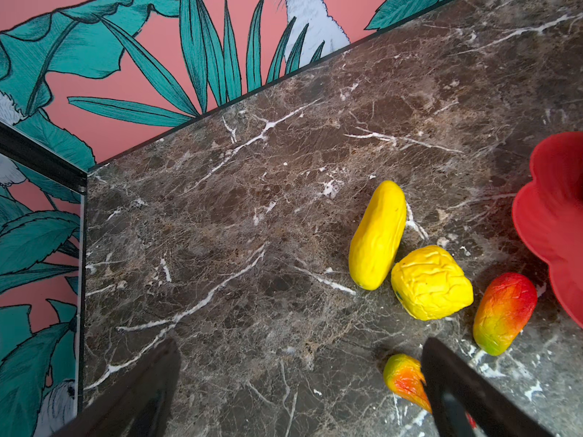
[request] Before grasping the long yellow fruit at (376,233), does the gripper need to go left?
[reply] No.
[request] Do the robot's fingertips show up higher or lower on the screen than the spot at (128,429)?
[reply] Higher.
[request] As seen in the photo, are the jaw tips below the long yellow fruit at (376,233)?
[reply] Yes.
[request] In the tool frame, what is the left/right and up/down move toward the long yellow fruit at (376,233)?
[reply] 0.08 meters to the right, then 0.05 meters down.
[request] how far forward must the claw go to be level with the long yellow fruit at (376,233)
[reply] 0.17 meters.
